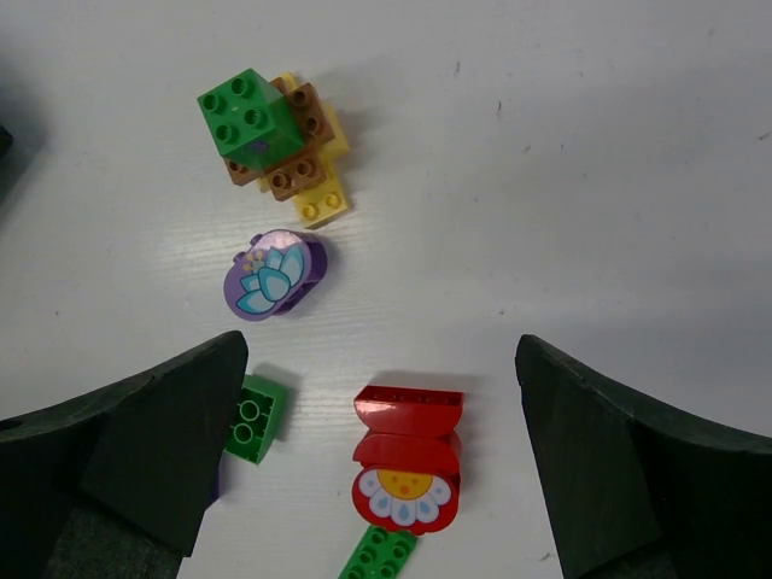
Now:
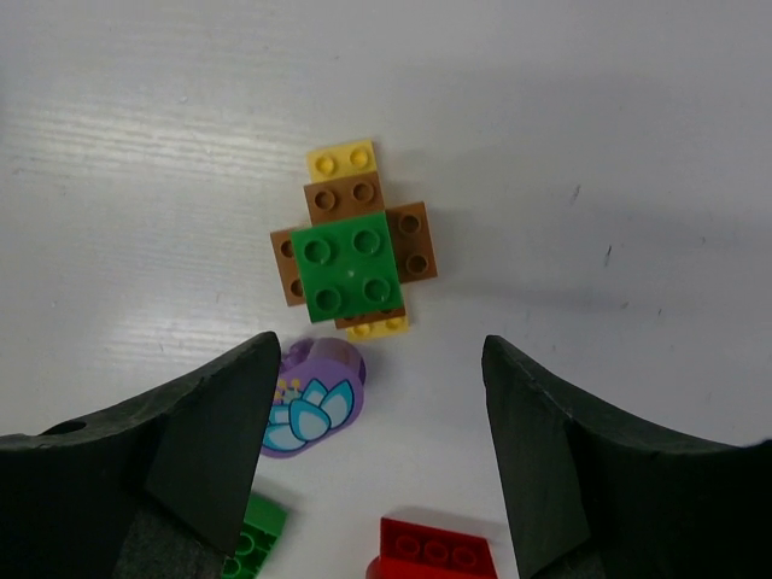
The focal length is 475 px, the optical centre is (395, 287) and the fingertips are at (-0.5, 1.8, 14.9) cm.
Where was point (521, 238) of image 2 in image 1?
[423, 115]
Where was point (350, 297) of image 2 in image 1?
[237, 127]
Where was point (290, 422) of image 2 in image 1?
[260, 288]
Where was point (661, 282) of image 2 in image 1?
[555, 122]
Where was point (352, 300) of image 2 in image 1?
[240, 130]
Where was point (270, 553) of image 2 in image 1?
[271, 417]
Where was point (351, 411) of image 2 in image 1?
[304, 270]
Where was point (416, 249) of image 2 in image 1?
[309, 114]
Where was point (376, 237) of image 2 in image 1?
[245, 83]
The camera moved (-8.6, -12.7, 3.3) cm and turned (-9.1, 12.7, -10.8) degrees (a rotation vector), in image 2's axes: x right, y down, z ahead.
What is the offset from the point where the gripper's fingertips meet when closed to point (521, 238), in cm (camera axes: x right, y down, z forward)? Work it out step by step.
Same point in image 1: (423, 115)
Lens distortion: small
Without the rotation = (423, 115) rotated by (9.1, -12.7, 10.8) degrees = (358, 22)
Disparity in y = 22 - 238 = -216 px
Pixels from centre = 22 - 287 = -265 px
Depth = (focal length · move down - pixels from centre · move ahead) / disparity = (475 · (-12.7) - (-265) · 3.3) / (-216) = (-6032.5 - (-874.5)) / (-216) = -5158 / (-216) = 23.9 cm
Right of the camera = (x - centre x) · depth / focal length = (521 - 395) · 23.9 / 475 = 6.3 cm
Down from the camera = (y - centre y) · depth / focal length = (238 - 287) · 23.9 / 475 = -2.5 cm
From the fingertips = (right, down, depth) - fingertips = (6.3, -2.5, 23.9) - (-0.5, 1.8, 14.9) = (6.8, -4.3, 9.0) cm
Between the fingers? no
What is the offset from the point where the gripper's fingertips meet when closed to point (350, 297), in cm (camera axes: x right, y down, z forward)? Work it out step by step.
Same point in image 1: (237, 127)
Lens distortion: small
Without the rotation = (237, 127) rotated by (9.1, -12.7, 10.8) degrees = (139, -29)
Disparity in y = -29 - 297 = -326 px
Pixels from centre = -29 - 287 = -316 px
Depth = (focal length · move down - pixels from centre · move ahead) / disparity = (475 · (-12.7) - (-316) · 3.3) / (-326) = (-6032.5 - (-1042.8)) / (-326) = -4989.7 / (-326) = 15.3 cm
Right of the camera = (x - centre x) · depth / focal length = (350 - 395) · 15.3 / 475 = -1.4 cm
Down from the camera = (y - centre y) · depth / focal length = (297 - 287) · 15.3 / 475 = 0.3 cm
From the fingertips = (right, down, depth) - fingertips = (-1.4, 0.3, 15.3) - (-0.5, 1.8, 14.9) = (-0.9, -1.5, 0.4) cm
Between the fingers? maybe
